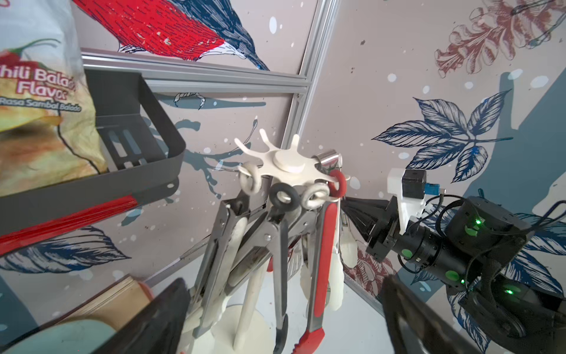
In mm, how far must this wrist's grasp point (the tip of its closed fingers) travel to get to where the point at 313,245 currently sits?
100

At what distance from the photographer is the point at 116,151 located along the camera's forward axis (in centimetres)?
21.5

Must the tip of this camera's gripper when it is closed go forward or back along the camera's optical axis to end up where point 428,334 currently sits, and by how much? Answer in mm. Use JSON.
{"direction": "back", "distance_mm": 31}

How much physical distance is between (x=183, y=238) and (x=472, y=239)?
0.58 m

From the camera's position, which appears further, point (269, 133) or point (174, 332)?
point (269, 133)

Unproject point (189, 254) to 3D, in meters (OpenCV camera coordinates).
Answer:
(-0.246, 0.202, 0.528)

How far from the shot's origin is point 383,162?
1.591ft

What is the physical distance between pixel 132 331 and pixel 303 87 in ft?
1.73

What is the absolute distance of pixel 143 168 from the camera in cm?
16.4

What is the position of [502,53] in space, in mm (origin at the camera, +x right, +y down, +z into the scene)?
(363, -184, 326)

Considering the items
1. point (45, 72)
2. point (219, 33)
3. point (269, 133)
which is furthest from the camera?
point (269, 133)

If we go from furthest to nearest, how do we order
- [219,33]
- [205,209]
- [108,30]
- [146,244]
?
[205,209]
[146,244]
[219,33]
[108,30]

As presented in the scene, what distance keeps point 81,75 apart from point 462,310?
2.493 ft

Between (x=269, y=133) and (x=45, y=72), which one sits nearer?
(x=45, y=72)

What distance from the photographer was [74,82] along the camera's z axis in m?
0.15

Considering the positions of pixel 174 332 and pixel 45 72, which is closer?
pixel 174 332

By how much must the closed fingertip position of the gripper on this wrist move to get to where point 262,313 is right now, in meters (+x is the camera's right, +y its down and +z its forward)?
(-0.042, 0.243, 0.348)

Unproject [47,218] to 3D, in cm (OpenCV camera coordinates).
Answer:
(-16.2, 3.0, 13.7)

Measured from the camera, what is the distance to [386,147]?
1.549ft

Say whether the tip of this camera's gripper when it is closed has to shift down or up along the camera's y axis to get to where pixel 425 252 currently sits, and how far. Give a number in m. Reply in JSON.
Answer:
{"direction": "down", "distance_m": 0.062}

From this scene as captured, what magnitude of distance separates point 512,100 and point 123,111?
0.59 m

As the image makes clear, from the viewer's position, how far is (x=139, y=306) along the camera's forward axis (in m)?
0.39

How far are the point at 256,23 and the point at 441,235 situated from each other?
1.543 feet

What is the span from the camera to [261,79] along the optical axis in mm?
382

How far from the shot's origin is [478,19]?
33.2cm

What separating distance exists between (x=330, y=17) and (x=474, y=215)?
458 millimetres

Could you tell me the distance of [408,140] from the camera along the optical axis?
0.44m
